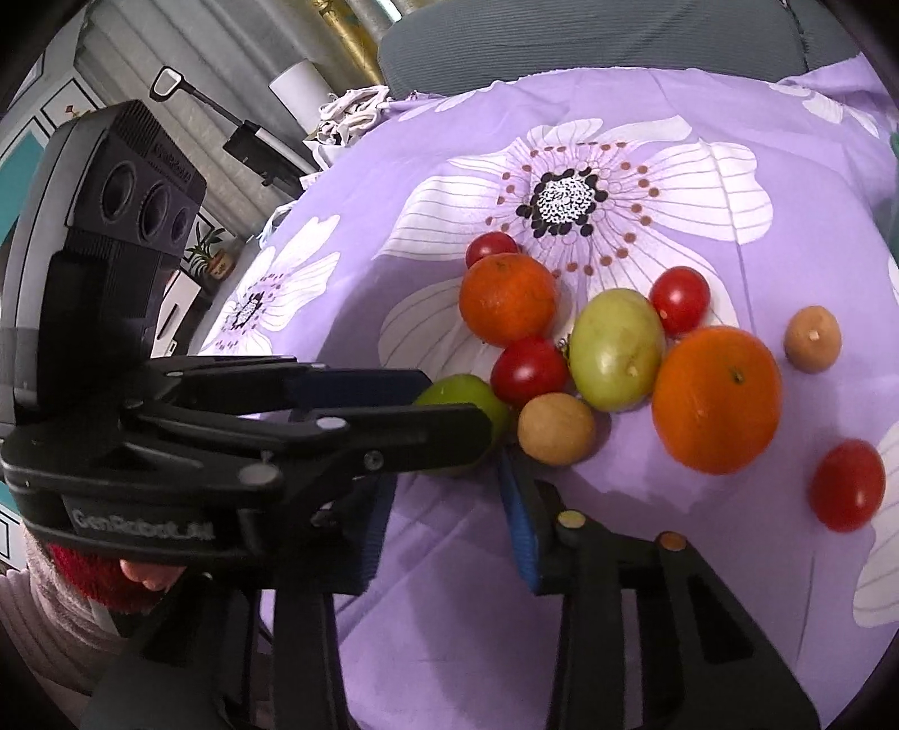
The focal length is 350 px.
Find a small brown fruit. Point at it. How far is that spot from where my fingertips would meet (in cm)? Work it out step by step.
Where the fingertips would meet: at (453, 463), depth ≈ 12.9 cm
Small brown fruit: at (557, 427), depth ≈ 10.3 cm
Ahead = object depth - fingertip depth = 10.3 - 12.9 = -2.6 cm
Right of the fingertips ≈ 3.2 cm
Down from the fingertips ≈ -1.8 cm
Total distance = √(ahead² + right² + down²) = √((-2.6)² + 3.2² + (-1.8)²) = 4.5 cm
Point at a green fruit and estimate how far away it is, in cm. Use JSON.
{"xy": [616, 346], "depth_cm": 9.9}
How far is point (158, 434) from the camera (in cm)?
6.1
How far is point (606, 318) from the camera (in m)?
0.105
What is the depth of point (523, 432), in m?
0.109
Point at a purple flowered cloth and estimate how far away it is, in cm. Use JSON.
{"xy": [619, 176], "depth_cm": 15.1}
